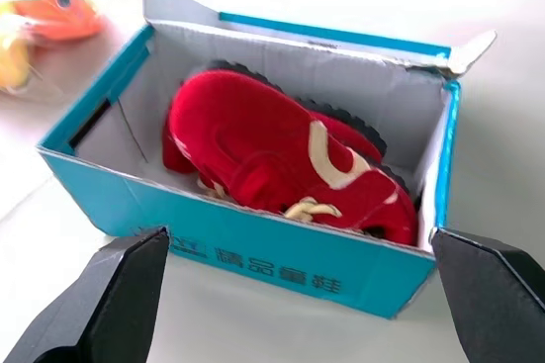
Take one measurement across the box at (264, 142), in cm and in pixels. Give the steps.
Physical size ≈ 21.4 cm
Edges: (83, 95), (448, 190)
Apparent size = √((448 - 83)² + (190 - 95)²) = 377 px
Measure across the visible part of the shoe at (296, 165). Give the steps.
Physical size ≈ 15.8 cm
Edges: (172, 101), (417, 229)
Apparent size = √((417 - 172)² + (229 - 101)²) = 276 px
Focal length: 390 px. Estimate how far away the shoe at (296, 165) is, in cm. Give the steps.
Depth = focal length · physical size / apparent size = 390 · 15.8 / 276 = 22.3 cm
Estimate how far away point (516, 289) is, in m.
0.070
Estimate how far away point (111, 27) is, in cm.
42.1
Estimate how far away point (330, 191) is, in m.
0.219
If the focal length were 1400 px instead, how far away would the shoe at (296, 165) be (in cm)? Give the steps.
Depth = focal length · physical size / apparent size = 1400 · 15.8 / 276 = 80.1 cm
